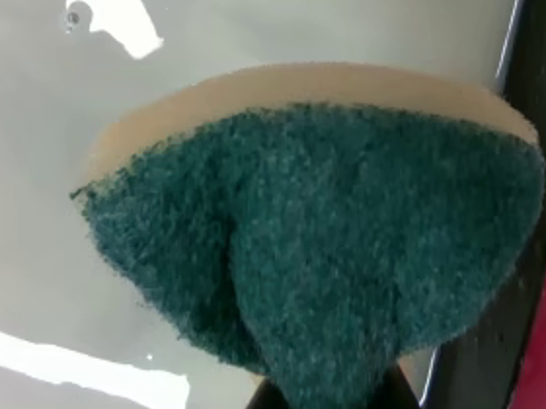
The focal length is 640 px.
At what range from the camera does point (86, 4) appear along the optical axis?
160 millimetres

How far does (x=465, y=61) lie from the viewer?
151 mm

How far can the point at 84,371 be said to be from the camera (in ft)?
0.614

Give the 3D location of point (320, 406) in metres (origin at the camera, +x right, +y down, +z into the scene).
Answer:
(0.006, 0.025, 0.079)

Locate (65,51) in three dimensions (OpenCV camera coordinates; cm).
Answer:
(-5.2, -3.9, 16.4)

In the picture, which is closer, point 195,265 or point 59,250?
point 195,265

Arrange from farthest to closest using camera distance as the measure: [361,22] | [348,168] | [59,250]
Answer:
[59,250] → [361,22] → [348,168]

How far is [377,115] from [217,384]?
5.05 inches

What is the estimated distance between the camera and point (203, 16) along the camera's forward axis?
15.7 centimetres

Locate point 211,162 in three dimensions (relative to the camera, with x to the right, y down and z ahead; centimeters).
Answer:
(-0.7, -0.5, 7.6)

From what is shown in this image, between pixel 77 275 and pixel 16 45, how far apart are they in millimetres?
62

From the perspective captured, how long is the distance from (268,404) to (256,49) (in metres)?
0.101

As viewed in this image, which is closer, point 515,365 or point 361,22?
point 515,365

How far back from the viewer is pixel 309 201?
75 millimetres

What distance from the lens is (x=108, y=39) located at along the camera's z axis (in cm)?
16.1

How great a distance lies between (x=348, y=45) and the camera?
0.506 feet

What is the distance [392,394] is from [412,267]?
16 millimetres

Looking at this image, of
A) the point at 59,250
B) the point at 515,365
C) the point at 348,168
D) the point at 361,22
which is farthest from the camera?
the point at 59,250

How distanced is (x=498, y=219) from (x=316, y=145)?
2.6 centimetres

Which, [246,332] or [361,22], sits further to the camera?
[361,22]

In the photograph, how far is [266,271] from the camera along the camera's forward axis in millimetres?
78

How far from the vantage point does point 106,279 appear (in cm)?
17.9
